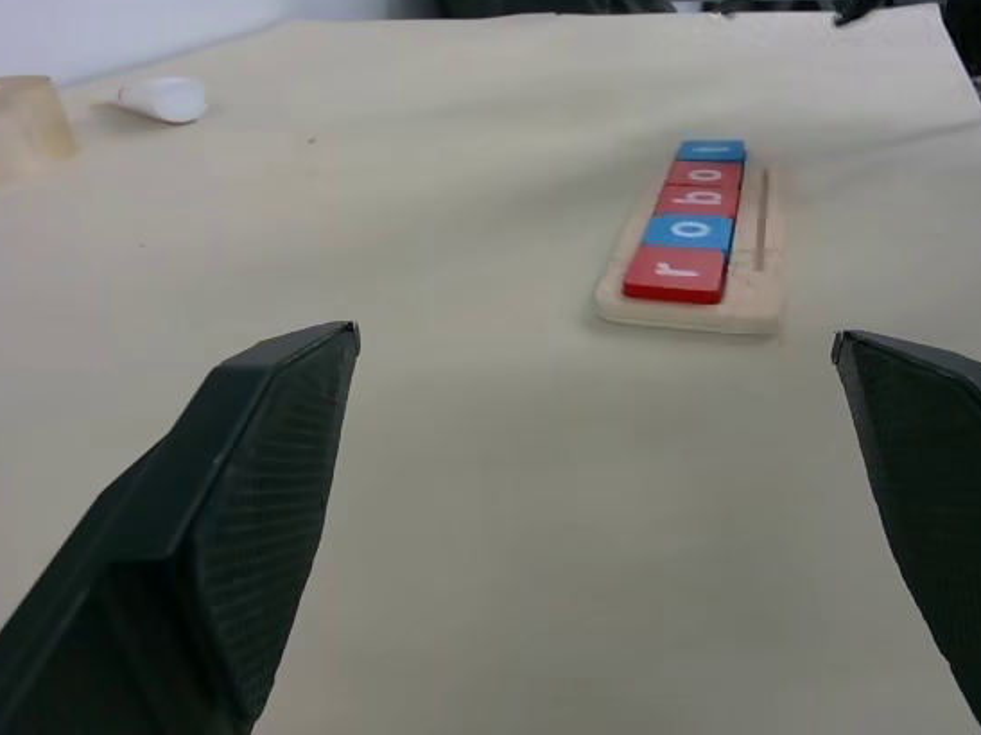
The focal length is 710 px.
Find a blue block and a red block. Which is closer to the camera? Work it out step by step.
Blue block: at (669, 232), depth ≈ 27.3 cm
Red block: at (662, 273), depth ≈ 24.4 cm
Depths: 24.4 < 27.3
Answer: red block
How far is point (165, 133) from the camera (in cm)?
49.2
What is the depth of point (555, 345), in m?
0.24
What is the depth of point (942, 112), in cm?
41.0
